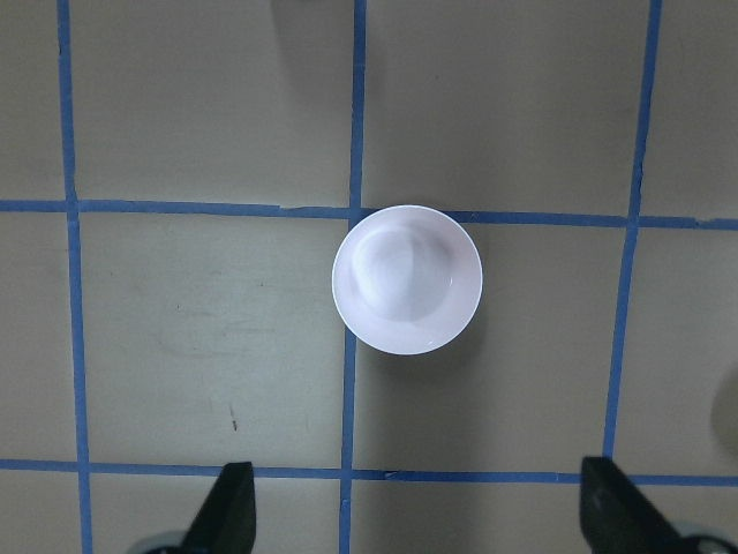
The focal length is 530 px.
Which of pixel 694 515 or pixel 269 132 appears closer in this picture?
pixel 269 132

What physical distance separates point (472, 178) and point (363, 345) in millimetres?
173

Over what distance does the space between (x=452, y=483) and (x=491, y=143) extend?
1.010 feet

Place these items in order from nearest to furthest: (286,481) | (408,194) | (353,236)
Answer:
(353,236) → (408,194) → (286,481)

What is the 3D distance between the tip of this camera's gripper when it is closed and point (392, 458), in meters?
0.349

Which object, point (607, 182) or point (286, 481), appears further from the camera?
point (286, 481)

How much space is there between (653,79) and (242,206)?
14.17 inches

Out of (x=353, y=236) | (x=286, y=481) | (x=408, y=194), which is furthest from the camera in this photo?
(x=286, y=481)

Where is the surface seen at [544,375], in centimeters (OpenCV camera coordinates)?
(15.6, 8.7, 48.2)

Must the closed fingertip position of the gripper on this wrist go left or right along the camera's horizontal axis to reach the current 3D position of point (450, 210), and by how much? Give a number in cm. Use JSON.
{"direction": "right", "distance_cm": 5.5}

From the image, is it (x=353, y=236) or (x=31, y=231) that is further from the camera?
(x=31, y=231)

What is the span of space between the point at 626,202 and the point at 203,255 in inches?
14.46

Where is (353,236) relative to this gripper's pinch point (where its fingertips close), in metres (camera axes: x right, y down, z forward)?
(-0.027, -0.092, 0.267)

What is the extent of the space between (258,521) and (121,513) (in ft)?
0.419

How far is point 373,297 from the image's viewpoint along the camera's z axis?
466mm

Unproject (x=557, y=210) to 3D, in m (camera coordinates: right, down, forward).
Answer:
(0.159, -0.059, 0.460)

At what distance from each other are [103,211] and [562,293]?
0.403m

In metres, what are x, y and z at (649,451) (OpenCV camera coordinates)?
(0.257, 0.160, 0.494)

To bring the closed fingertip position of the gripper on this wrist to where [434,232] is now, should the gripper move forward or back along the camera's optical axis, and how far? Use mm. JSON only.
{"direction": "forward", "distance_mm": 285}

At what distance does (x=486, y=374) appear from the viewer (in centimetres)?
48.1

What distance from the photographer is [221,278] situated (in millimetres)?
465

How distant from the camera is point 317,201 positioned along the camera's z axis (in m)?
0.457

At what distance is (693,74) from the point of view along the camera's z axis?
1.456 feet

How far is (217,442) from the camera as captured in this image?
488 mm

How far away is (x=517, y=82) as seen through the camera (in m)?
0.444

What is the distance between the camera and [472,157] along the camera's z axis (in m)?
0.452

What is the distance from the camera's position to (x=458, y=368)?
48.0cm
